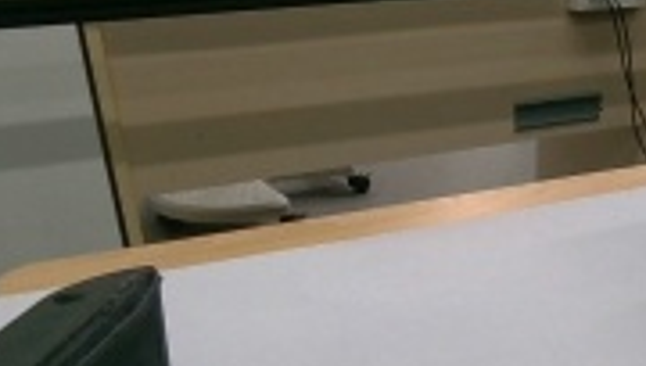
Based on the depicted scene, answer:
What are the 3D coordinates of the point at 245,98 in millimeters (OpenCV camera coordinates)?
(-136, -153, 1500)

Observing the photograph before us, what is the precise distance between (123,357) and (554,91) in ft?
5.37

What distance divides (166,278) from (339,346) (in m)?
0.13

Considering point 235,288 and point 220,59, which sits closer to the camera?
point 235,288

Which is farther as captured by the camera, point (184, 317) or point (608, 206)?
point (608, 206)

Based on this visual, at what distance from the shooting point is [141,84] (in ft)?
4.77

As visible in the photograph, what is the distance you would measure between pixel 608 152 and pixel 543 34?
1.161 feet

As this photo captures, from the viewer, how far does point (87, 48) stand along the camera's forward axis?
1.40m

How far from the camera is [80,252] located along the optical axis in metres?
1.48

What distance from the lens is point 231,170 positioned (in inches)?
60.84

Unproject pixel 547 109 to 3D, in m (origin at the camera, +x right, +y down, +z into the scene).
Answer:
(0.480, -0.159, 1.636)

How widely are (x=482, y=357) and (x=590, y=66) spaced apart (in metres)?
1.41

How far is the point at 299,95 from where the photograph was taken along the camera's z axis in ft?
4.98

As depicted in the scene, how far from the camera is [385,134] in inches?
62.37

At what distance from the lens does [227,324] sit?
0.39m

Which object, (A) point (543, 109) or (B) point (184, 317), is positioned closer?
(B) point (184, 317)

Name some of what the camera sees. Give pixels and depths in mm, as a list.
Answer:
- wooden desk (410, 87): 1559 mm

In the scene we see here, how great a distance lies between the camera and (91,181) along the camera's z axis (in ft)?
4.75
